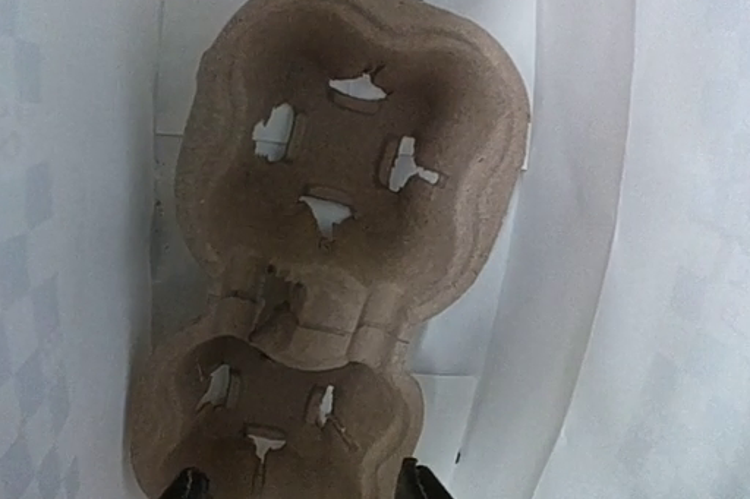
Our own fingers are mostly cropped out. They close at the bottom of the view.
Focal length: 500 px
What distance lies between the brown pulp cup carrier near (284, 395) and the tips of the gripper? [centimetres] The fingertips are 12.0 cm from the brown pulp cup carrier near (284, 395).
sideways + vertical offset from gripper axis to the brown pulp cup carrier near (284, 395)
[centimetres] The sideways and vertical offset from the gripper's axis to the brown pulp cup carrier near (284, 395) is 0.9 cm to the left and 6.7 cm down.
